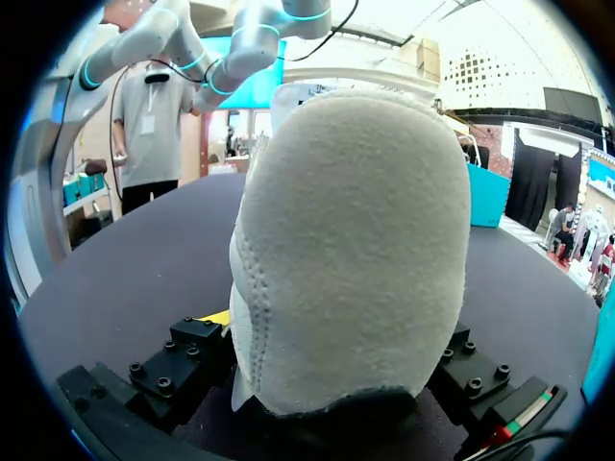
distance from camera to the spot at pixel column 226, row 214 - 324 mm
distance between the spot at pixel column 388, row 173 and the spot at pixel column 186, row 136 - 4485 mm
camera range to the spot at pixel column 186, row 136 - 3036 mm
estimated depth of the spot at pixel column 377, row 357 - 44 mm
